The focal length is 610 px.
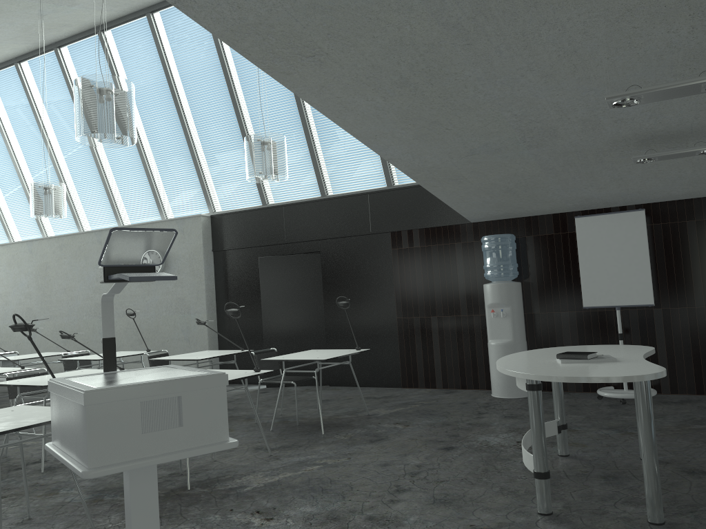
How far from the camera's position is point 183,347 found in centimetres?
917

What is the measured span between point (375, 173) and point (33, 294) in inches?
272

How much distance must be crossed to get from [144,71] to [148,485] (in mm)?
7878

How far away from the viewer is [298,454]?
4.70 m

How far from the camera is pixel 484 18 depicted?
3245 millimetres

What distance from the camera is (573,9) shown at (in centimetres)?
315

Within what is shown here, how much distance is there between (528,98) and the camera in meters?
4.12

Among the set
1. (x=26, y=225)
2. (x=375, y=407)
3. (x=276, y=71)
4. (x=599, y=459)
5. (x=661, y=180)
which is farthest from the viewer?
(x=26, y=225)

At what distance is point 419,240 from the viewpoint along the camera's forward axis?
7.60m

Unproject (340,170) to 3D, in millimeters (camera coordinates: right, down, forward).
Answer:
(-160, -1245, 8091)

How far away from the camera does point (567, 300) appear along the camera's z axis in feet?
22.1

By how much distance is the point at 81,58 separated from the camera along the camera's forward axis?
369 inches

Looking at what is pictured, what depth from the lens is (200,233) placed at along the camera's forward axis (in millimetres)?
9054

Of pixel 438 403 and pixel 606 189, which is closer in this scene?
pixel 606 189

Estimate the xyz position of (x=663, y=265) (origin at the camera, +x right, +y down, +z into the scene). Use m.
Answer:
(3.20, 0.01, 6.30)

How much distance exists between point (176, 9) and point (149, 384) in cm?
759

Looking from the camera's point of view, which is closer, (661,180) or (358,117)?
(358,117)

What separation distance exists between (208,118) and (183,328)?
3.12 metres

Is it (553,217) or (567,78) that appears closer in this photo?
(567,78)

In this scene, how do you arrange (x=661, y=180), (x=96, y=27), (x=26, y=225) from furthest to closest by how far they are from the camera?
1. (x=26, y=225)
2. (x=96, y=27)
3. (x=661, y=180)

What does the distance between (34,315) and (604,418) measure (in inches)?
379

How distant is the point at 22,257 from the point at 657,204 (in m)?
10.3

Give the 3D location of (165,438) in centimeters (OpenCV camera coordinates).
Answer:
(-67, 62, 217)
